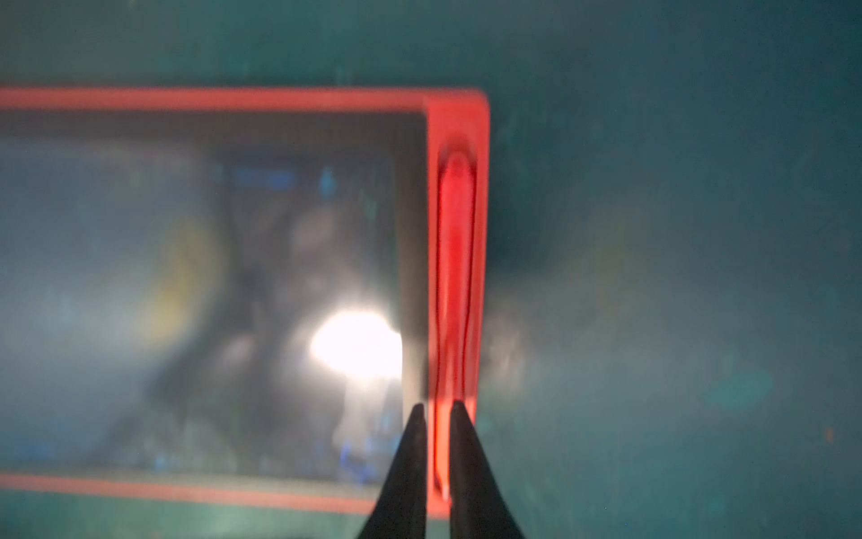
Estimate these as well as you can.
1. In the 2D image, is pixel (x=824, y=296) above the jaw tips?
Yes.
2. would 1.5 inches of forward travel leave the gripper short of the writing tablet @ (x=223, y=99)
no
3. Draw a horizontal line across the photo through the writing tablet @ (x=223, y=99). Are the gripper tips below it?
Yes.
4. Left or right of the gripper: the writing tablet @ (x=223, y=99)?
Horizontally, the writing tablet @ (x=223, y=99) is offset from the gripper to the left.
